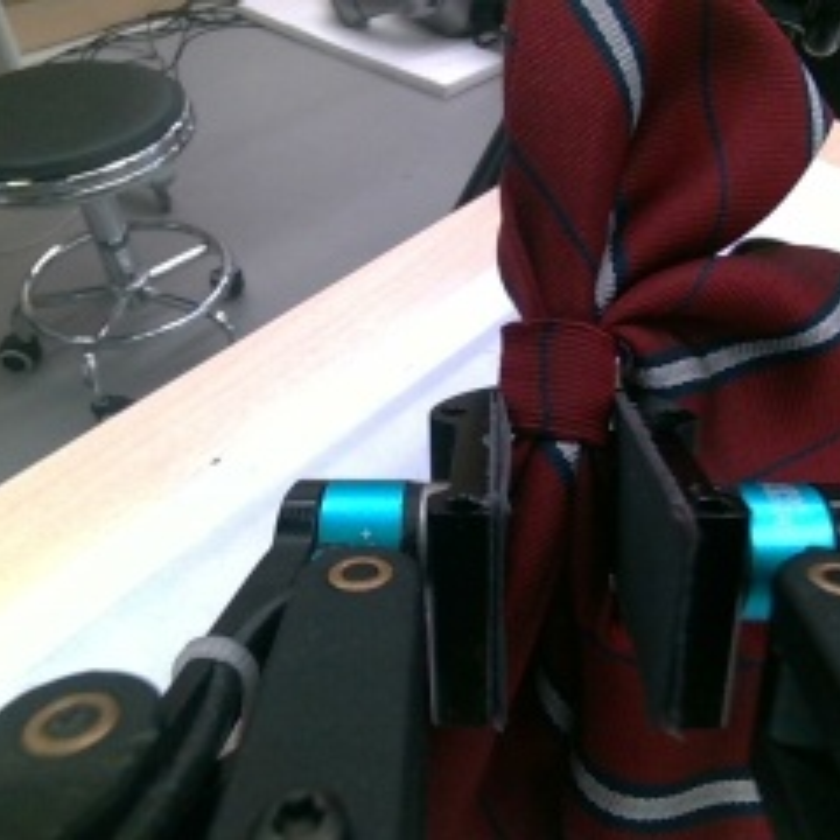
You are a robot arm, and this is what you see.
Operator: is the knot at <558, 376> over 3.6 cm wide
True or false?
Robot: False
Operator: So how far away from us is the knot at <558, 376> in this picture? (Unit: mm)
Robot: ~97 mm
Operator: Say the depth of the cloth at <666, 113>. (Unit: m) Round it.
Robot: ~0.10 m
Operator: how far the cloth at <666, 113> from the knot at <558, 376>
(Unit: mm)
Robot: ~37 mm
